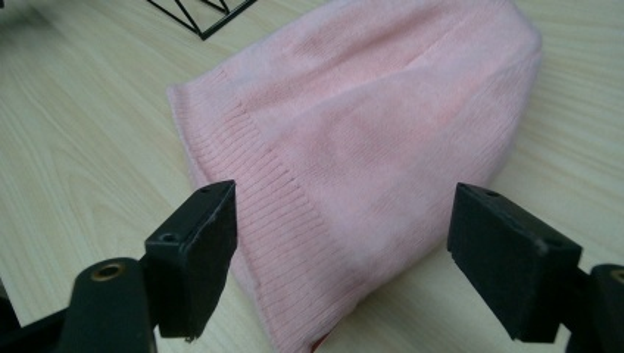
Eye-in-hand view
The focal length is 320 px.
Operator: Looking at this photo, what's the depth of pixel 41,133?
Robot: 27.1 cm
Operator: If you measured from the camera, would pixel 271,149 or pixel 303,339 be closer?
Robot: Pixel 303,339
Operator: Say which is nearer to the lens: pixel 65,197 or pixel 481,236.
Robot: Pixel 481,236
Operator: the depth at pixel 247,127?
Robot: 18.8 cm
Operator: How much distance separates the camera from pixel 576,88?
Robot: 18.5 cm
